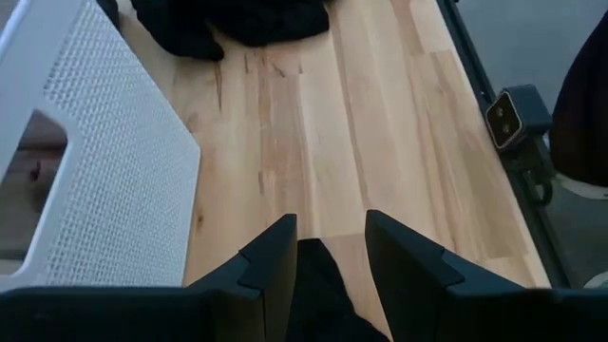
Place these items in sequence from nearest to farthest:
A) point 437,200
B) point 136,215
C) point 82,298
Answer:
point 82,298, point 136,215, point 437,200

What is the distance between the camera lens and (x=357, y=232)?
0.978 ft

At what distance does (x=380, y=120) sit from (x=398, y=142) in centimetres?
3.4

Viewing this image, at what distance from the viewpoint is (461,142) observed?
31.8 centimetres

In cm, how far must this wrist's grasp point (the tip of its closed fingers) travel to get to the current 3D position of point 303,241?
19.3

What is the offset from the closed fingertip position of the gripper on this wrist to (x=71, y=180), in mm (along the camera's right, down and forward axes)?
(-146, -15, 67)

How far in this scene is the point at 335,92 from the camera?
1.210ft

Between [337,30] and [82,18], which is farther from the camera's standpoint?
[337,30]

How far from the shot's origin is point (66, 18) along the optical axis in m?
0.175

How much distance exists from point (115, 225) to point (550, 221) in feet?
1.174

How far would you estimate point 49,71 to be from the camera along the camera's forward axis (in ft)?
0.541

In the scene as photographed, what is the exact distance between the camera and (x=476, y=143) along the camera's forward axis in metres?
0.315

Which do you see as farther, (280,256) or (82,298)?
(280,256)

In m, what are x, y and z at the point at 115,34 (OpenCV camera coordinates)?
(-0.136, -0.099, 0.216)

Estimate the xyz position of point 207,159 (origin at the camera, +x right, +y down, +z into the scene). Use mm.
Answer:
(-116, -17, 360)

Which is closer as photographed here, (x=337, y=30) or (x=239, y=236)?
(x=239, y=236)

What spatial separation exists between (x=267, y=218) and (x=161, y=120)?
0.137m

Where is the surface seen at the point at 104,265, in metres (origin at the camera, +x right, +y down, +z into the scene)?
(-0.132, 0.060, 0.198)

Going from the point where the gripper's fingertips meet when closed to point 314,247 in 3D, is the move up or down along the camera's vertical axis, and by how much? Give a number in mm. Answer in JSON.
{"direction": "down", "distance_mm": 50}

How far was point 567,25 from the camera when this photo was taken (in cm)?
122.5

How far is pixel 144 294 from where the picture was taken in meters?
0.035

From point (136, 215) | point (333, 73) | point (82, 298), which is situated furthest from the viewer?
point (333, 73)

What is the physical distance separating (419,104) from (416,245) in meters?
0.301

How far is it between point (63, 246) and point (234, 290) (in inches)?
6.59

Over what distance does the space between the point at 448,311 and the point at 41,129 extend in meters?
0.219

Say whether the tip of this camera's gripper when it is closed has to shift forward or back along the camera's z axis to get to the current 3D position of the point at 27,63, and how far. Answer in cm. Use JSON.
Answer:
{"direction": "forward", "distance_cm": 4.3}

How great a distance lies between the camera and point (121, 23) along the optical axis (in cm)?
49.2
